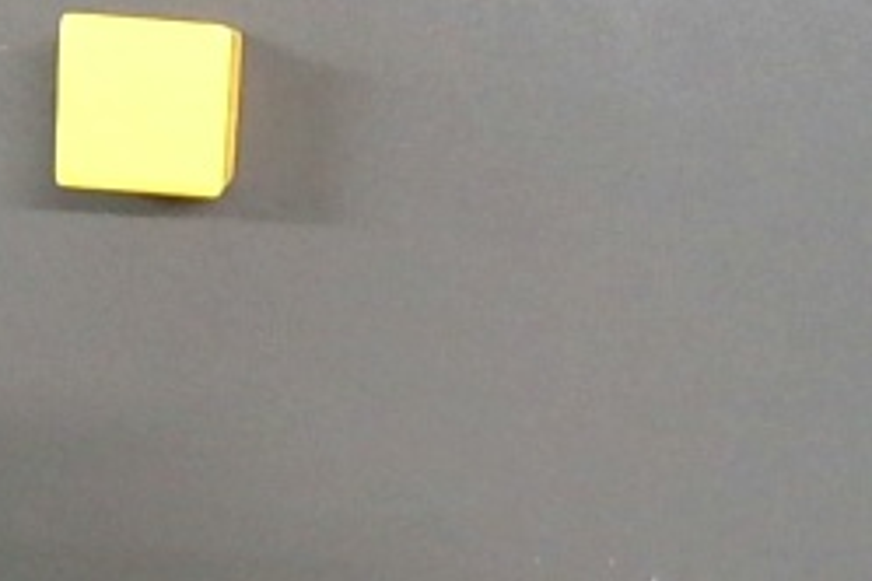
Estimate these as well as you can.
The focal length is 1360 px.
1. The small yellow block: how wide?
5.2 centimetres
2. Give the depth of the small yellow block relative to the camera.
39.2 centimetres
